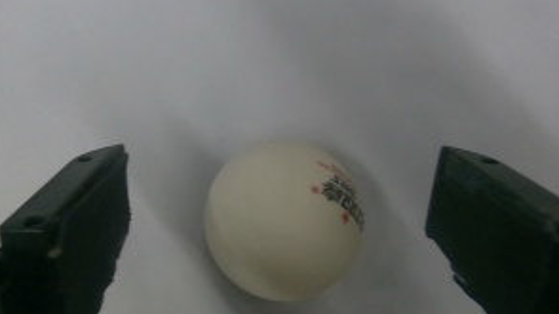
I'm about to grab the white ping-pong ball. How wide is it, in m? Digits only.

0.038

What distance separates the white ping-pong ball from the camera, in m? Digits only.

0.091

